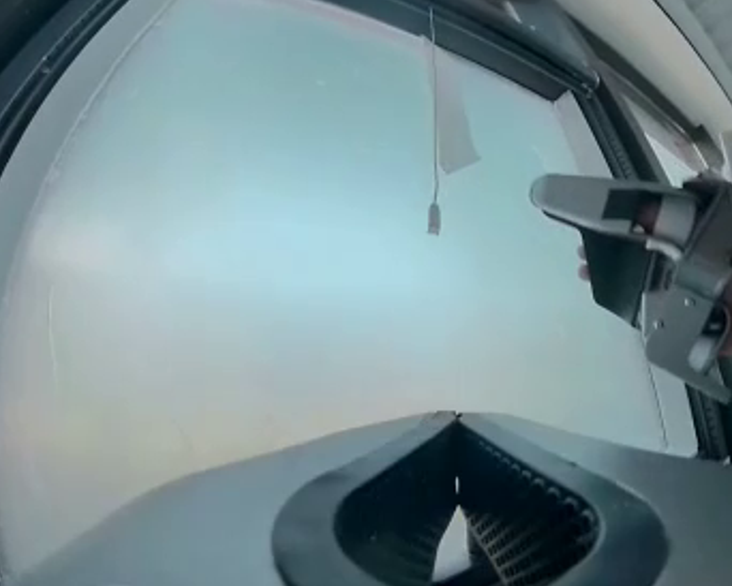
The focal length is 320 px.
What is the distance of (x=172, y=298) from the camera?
24.4 cm

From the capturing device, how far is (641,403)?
0.348m

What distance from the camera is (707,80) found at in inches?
34.21

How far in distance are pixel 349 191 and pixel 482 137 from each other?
0.246m

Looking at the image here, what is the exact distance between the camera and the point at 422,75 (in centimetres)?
42.2

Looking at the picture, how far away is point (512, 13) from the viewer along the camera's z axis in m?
0.740

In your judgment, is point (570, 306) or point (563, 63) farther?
point (563, 63)

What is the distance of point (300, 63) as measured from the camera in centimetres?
35.6

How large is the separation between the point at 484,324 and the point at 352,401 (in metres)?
0.154

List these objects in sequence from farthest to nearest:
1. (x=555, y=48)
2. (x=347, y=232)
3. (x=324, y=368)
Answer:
(x=555, y=48) → (x=347, y=232) → (x=324, y=368)

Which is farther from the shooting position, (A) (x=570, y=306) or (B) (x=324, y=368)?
(A) (x=570, y=306)

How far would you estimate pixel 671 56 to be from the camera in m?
0.836

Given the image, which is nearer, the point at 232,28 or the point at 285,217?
the point at 285,217

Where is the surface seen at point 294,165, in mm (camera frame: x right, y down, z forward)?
(-74, -124, 310)

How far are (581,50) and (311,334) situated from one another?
2.751 ft

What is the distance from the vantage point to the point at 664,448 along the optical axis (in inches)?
13.05

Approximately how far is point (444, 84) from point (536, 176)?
0.210 metres

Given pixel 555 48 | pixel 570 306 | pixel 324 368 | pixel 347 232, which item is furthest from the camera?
pixel 555 48

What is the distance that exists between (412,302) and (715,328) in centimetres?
24.0

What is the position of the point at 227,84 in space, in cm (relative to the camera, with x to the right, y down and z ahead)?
(-16.4, -22.2, 31.6)

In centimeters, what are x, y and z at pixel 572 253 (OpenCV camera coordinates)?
(29.8, -5.4, 40.2)

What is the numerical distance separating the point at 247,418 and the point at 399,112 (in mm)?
376

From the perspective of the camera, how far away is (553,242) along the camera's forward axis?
39.5 centimetres
